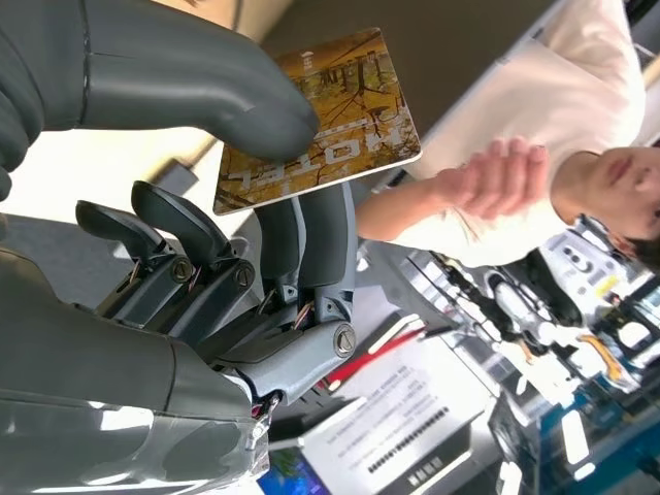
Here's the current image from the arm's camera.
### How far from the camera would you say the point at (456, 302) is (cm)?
About 412.3cm from the camera.

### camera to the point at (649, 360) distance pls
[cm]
Around 177.8cm.

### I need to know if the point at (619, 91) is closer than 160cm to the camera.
yep

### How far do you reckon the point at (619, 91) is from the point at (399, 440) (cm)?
The distance is about 629.8cm.

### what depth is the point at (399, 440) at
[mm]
Approximately 6264mm.

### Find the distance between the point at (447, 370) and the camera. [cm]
I'd say 625.5cm.

